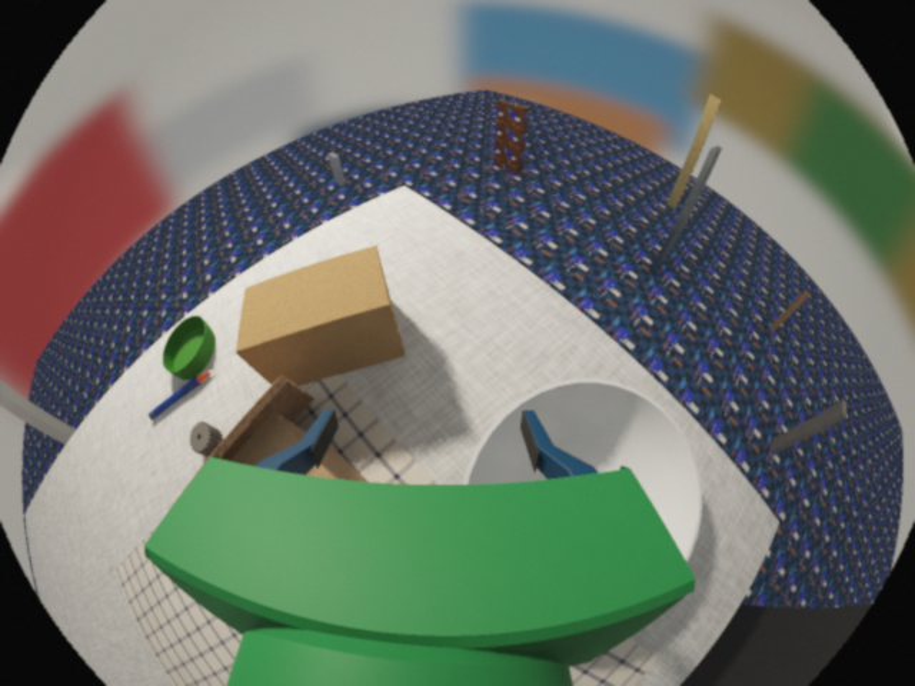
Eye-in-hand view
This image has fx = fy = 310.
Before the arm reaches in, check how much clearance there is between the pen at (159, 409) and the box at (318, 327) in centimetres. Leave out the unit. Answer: 8.9
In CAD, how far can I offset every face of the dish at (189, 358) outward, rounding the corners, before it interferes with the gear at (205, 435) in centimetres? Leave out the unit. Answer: 7.6
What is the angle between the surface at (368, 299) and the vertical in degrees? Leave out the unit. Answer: 90
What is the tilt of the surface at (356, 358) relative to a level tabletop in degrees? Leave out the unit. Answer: 90
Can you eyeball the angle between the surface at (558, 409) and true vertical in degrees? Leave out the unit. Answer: 32
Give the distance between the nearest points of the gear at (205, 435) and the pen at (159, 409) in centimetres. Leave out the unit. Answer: 5.9
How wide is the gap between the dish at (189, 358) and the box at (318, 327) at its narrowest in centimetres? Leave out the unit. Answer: 9.5
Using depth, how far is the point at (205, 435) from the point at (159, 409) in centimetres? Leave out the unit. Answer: 11.5
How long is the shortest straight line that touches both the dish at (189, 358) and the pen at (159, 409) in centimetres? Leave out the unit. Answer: 0.7
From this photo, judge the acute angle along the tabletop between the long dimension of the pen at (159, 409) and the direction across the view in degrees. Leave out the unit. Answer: 35
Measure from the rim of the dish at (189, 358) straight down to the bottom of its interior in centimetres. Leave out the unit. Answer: 2.1
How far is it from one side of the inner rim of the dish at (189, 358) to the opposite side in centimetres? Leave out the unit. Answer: 7.8
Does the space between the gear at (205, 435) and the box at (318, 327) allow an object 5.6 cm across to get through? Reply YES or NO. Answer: YES
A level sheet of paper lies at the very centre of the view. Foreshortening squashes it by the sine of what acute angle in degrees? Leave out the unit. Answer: 58
